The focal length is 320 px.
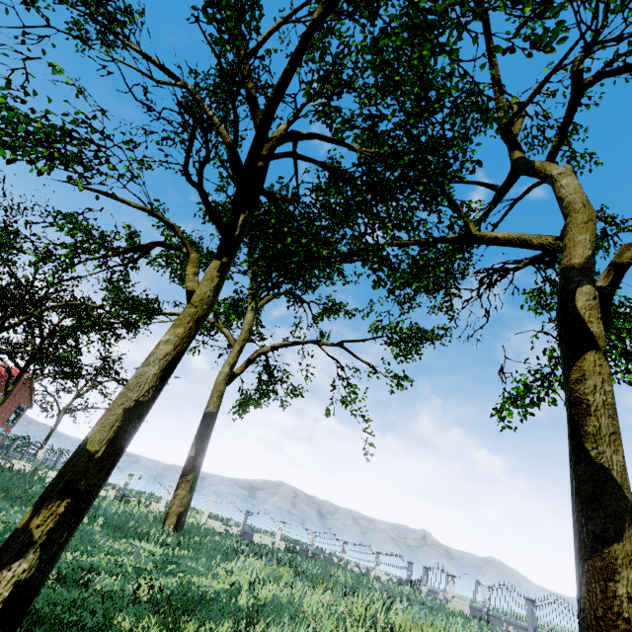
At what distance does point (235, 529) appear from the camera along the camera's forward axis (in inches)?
996

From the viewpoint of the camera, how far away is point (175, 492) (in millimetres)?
18312

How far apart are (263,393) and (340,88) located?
25.3 metres

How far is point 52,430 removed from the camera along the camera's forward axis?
40.5 meters

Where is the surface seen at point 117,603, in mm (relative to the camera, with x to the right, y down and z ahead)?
(-4017, 5811, 6379)

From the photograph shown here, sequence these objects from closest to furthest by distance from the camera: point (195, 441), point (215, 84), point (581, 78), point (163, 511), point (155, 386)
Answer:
point (155, 386) < point (581, 78) < point (215, 84) < point (195, 441) < point (163, 511)

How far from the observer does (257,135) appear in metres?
8.22

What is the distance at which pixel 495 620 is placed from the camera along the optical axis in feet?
64.3

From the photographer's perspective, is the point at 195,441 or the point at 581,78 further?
the point at 195,441

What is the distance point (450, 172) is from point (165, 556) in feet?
52.6

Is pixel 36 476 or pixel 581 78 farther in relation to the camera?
pixel 36 476

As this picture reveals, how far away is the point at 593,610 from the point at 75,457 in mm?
8232

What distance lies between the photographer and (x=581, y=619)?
15.0 ft

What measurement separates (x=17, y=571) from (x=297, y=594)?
903 centimetres

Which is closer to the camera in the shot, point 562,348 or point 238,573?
point 562,348

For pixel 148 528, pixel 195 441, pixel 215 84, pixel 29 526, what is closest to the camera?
pixel 29 526

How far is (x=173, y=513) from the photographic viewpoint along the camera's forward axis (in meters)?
17.7

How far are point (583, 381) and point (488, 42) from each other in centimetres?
1395

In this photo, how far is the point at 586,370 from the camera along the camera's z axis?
5918 mm

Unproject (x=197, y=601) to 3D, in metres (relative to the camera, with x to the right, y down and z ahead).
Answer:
(-2.83, 6.85, 7.57)

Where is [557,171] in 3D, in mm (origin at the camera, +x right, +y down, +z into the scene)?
(7265, -4353, 9508)

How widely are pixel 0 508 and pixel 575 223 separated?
67.5 feet

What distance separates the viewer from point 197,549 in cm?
1409
